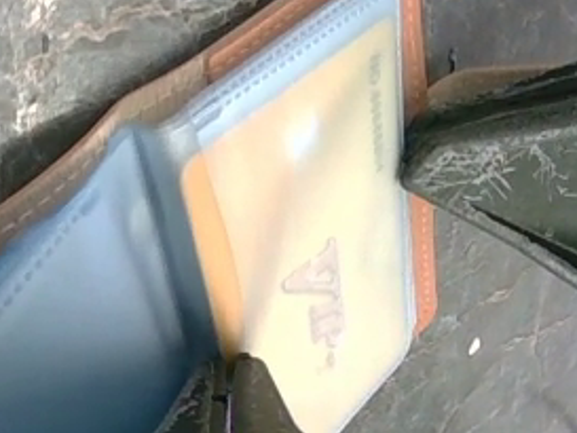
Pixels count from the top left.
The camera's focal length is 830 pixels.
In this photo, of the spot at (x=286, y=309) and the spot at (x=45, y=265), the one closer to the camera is the spot at (x=45, y=265).
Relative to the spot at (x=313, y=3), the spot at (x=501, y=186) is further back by 24 millimetres.
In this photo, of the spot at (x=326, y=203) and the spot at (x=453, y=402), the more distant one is the spot at (x=453, y=402).
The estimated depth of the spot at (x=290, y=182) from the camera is 148 millimetres.
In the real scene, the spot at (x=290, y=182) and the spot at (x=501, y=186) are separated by 47 millimetres, point to point.
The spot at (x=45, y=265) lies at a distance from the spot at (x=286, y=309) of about 58 millimetres.
